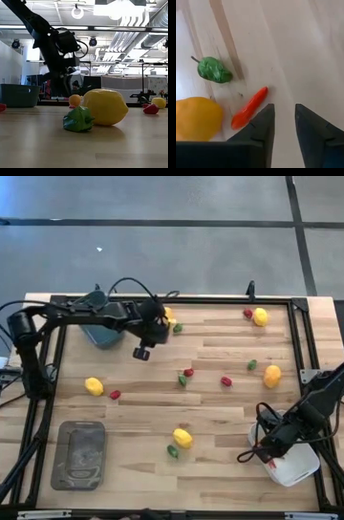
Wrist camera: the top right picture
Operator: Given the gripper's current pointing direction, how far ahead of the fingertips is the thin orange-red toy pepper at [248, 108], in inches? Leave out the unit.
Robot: 1.6
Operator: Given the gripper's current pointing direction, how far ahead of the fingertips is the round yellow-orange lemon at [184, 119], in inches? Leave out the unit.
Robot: 0.6
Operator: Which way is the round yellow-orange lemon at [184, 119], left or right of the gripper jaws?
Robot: left
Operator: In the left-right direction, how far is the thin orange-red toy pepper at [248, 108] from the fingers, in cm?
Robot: 3.5 to the left
